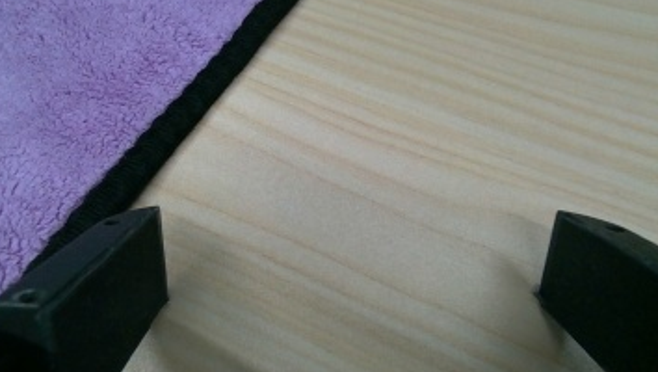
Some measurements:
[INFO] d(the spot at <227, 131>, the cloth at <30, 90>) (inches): 2.6
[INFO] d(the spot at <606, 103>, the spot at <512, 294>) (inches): 2.9
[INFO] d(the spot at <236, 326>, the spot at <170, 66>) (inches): 3.4
